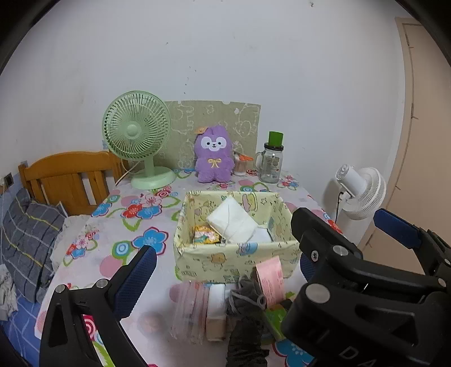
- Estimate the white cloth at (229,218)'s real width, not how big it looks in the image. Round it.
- 9 cm
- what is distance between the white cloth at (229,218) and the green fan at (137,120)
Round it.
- 36 cm
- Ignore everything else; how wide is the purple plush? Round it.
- 13 cm
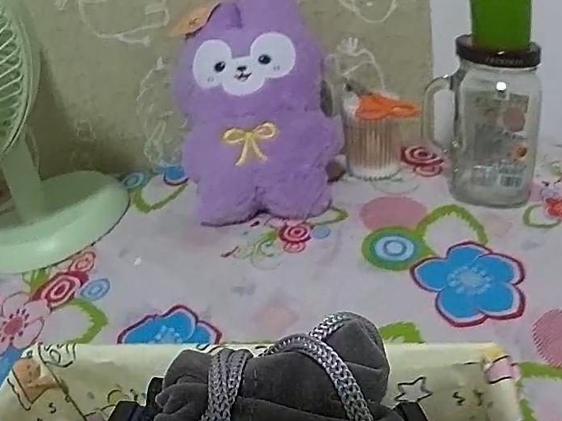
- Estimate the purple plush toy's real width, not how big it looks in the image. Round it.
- 12 cm
